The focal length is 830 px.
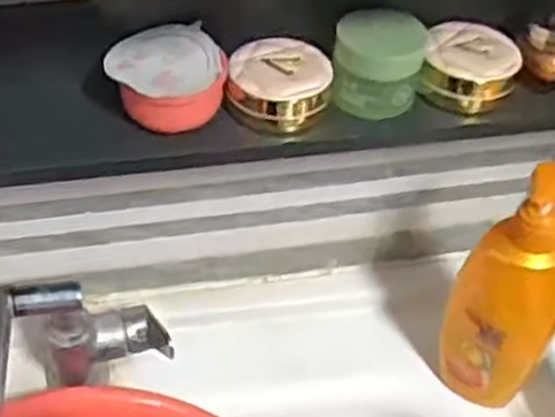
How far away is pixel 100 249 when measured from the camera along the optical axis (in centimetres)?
74.2

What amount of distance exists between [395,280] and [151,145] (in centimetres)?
31.7

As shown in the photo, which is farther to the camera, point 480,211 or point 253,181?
point 480,211

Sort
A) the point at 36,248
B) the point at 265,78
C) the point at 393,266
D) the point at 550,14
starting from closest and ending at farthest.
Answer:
the point at 265,78 → the point at 550,14 → the point at 36,248 → the point at 393,266

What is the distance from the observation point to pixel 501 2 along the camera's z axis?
659 millimetres

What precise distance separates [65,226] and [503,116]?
1.218 ft

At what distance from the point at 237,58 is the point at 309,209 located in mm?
230

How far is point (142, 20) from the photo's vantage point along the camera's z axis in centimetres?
60.9

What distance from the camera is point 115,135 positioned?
0.611m

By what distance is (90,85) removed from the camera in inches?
23.67

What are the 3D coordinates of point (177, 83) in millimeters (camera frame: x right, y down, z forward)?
(-64, -80, 541)

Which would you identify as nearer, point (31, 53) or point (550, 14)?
point (31, 53)

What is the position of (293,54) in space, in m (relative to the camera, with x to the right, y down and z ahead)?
(0.011, -0.107, 0.591)

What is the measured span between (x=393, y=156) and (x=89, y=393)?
1.121 ft

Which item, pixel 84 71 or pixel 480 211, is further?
pixel 480 211

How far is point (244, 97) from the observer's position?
1.871 ft

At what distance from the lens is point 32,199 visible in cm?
69.5

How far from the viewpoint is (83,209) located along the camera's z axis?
28.28 inches

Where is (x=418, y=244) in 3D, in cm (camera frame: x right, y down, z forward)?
(13.6, 3.5, 80.9)

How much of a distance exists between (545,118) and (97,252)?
39.1 centimetres

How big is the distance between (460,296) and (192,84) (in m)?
0.308

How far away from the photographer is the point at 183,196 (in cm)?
74.6

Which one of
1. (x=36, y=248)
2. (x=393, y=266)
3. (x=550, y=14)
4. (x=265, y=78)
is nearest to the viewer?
(x=265, y=78)
